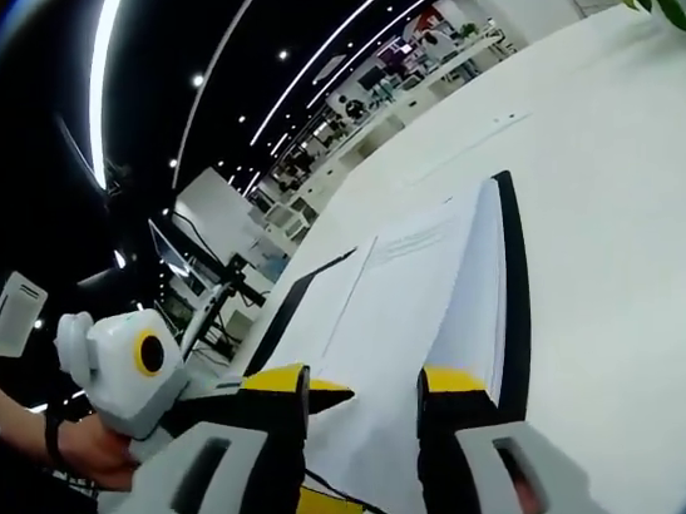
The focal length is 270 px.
From where the picture was taken, point column 452, row 406 is about seventy-two millimetres away.
In this image, the depth of point column 489, row 87 is roughly five hundred three millimetres.
The distance between the lens and point column 226, row 187 is four thousand six hundred sixty-seven millimetres.
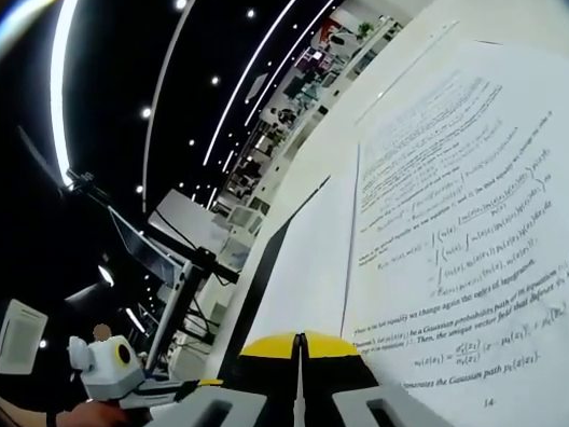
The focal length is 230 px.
From where the picture was taken, point column 375, row 278 is about one hundred eight millimetres away.
In this image, the depth of point column 345, row 293 is roughly one hundred twenty-six millimetres.
The distance between the lens and point column 486, row 231 is fifty-nine millimetres.
